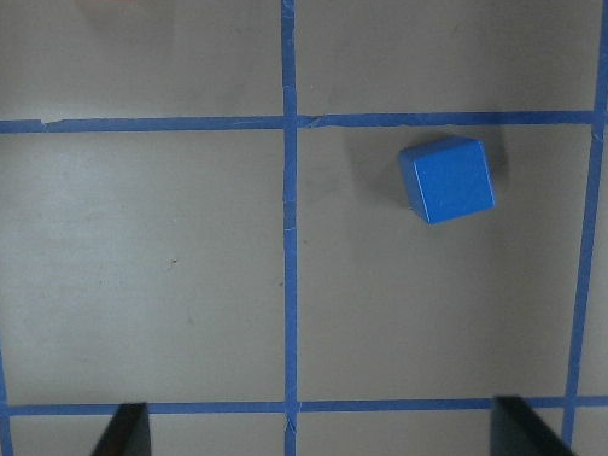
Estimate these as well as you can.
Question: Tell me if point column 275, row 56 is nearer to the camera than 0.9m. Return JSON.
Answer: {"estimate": true}

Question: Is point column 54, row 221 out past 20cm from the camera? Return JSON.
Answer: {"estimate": true}

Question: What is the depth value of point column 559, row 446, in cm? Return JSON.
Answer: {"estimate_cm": 12.2}

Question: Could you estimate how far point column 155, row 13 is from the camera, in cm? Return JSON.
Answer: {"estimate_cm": 40.4}

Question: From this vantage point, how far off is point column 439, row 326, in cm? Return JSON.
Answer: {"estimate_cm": 47.2}

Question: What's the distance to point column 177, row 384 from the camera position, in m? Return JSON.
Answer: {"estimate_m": 0.472}

